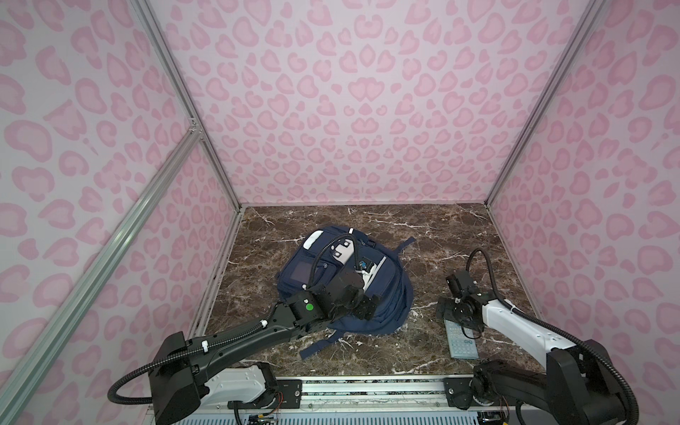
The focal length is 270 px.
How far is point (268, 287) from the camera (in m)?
0.970
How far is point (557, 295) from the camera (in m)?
0.887
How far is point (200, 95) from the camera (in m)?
0.889
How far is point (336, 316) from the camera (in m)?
0.583
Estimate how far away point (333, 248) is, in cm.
93.2
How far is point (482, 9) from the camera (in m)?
0.734
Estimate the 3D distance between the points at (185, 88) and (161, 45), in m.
0.122
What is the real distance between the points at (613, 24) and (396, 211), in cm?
83.4
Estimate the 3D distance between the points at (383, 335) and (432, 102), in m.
0.806
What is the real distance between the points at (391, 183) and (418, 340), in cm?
65.0
